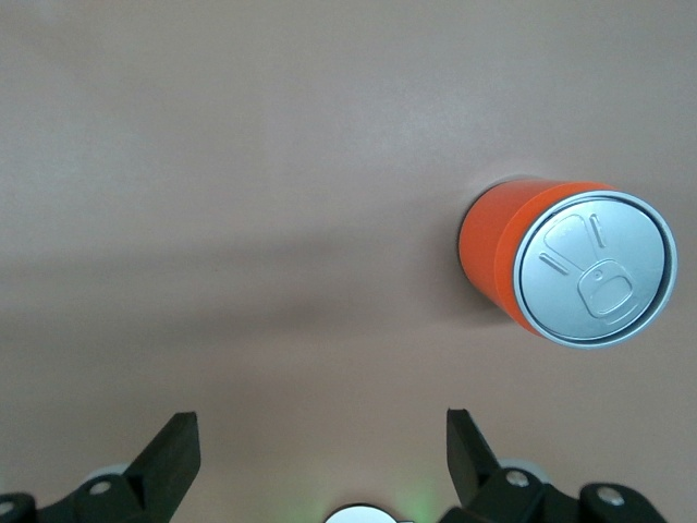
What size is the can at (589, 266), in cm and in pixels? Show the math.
Real span ≈ 24.7 cm
Opposite edges: (466, 216), (668, 299)
Apparent span = sqrt((668 - 466)^2 + (299 - 216)^2) = 218 px
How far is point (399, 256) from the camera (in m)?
0.627
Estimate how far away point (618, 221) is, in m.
0.415
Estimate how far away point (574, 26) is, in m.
0.558
